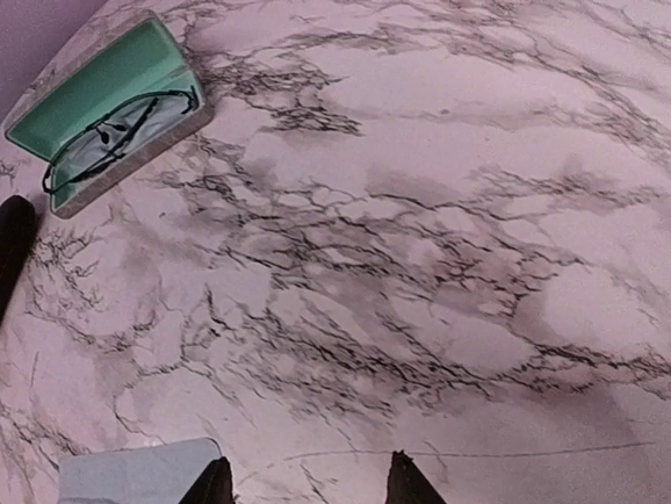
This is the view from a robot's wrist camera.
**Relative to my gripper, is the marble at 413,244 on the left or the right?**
right

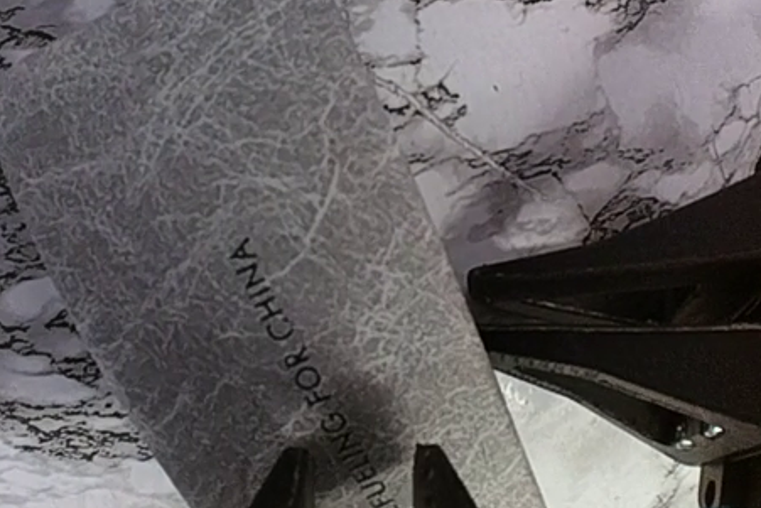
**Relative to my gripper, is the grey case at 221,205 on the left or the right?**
left

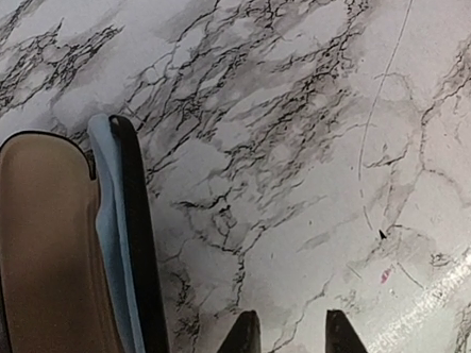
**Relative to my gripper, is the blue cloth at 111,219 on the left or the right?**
left

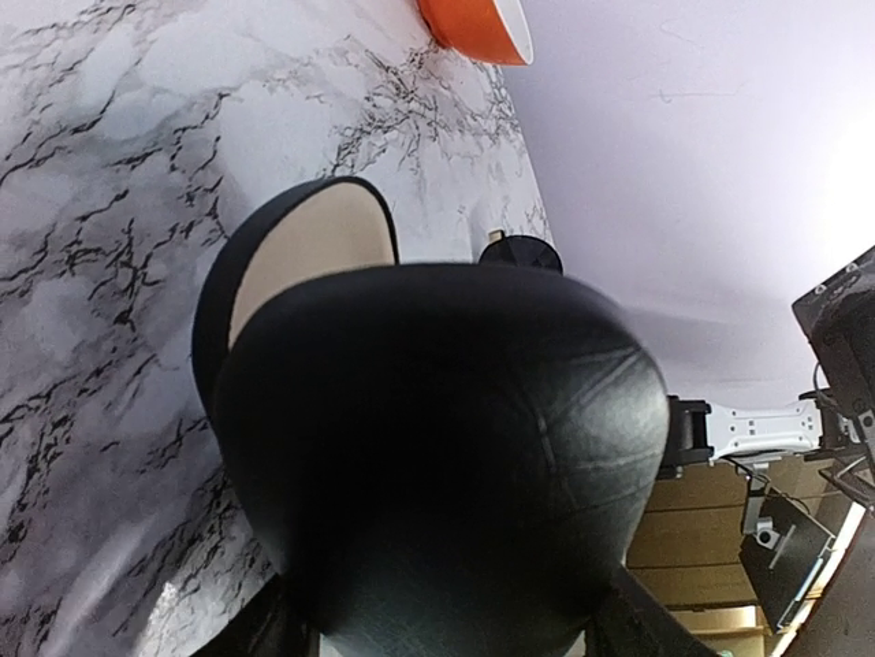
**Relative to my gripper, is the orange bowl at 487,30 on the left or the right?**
right

